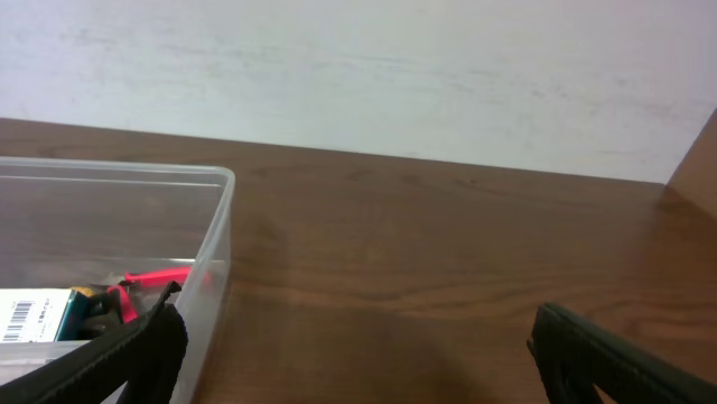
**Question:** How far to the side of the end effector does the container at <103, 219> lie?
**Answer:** 0.237 m to the left

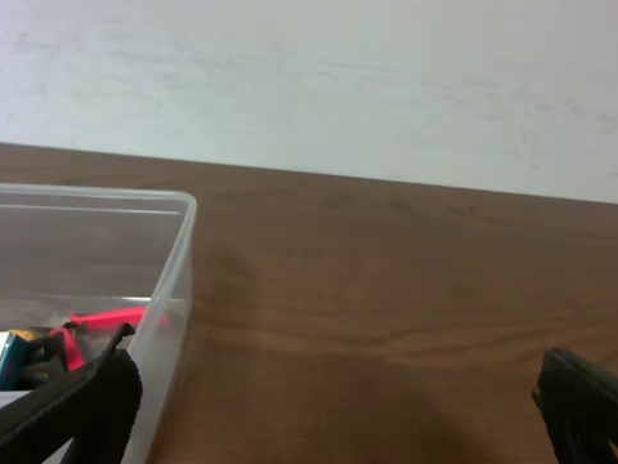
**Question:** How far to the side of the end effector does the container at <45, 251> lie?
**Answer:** 0.237 m to the left

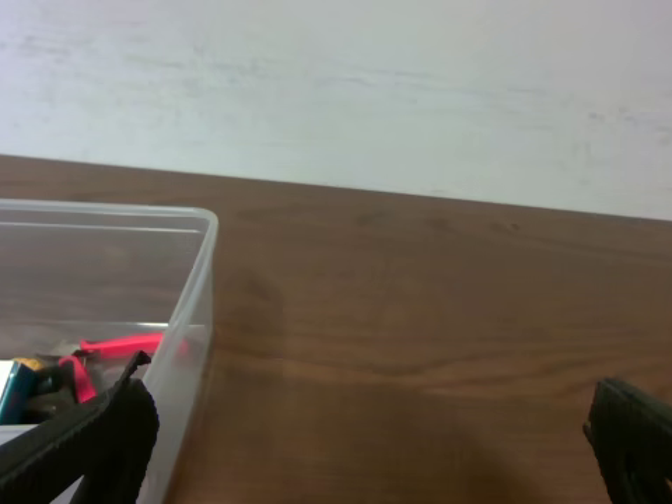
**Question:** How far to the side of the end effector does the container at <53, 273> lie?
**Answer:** 0.237 m to the left

